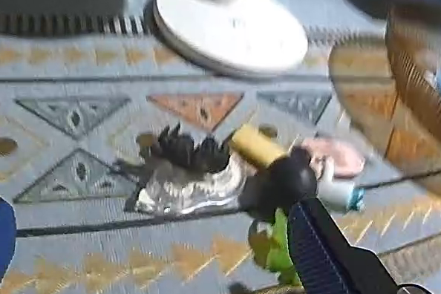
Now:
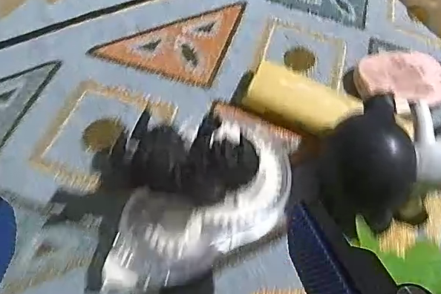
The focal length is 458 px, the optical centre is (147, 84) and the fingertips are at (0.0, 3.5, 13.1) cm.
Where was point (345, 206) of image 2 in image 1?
[272, 200]
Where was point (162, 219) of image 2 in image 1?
[173, 179]
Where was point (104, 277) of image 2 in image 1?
[137, 201]
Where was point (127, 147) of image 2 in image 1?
[164, 138]
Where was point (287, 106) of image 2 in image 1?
[252, 149]
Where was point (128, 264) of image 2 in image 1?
[151, 196]
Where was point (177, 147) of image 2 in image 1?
[191, 143]
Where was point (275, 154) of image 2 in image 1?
[239, 168]
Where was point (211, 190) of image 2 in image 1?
[202, 166]
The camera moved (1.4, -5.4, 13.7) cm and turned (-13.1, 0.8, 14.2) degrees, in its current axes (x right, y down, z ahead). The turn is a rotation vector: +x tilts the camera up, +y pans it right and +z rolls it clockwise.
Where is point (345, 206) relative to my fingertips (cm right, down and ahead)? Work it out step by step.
Match in image 1: (272, 200)
Lens distortion: large, but it has little effect on this depth
With the camera's turn undone = (272, 200) rotated by (13.1, -0.8, -14.2) degrees = (274, 62)
Disparity in y = 62 - 206 = -144 px
Pixels from centre = 62 - 84 = -22 px
Depth = (focal length · move down - pixels from centre · move ahead) / disparity = (458 · (-5.4) - (-22) · 13.7) / (-144) = (-2473.2 - (-301.4)) / (-144) = -2171.8 / (-144) = 15.1 cm
Right of the camera ≈ 7.2 cm
Down from the camera ≈ 4.4 cm
From the fingertips = (right, down, depth) - fingertips = (7.2, 4.4, 15.1) - (0.0, 3.5, 13.1) = (7.2, 0.9, 2.0) cm
Between the fingers? no
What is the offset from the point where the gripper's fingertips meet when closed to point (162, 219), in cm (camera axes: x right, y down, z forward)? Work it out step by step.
Match in image 1: (173, 179)
Lens distortion: small
With the camera's turn undone = (173, 179) rotated by (13.1, -0.8, -14.2) degrees = (175, 66)
Disparity in y = 66 - 219 = -153 px
Pixels from centre = 66 - 84 = -18 px
Depth = (focal length · move down - pixels from centre · move ahead) / disparity = (458 · (-5.4) - (-18) · 13.7) / (-153) = (-2473.2 - (-246.6)) / (-153) = -2226.6 / (-153) = 14.6 cm
Right of the camera = (x - centre x) · depth / focal length = (162 - 147) · 14.6 / 458 = 0.5 cm
Down from the camera = (y - centre y) · depth / focal length = (219 - 84) · 14.6 / 458 = 4.3 cm
From the fingertips = (right, down, depth) - fingertips = (0.5, 4.3, 14.6) - (0.0, 3.5, 13.1) = (0.5, 0.8, 1.5) cm
Between the fingers? maybe
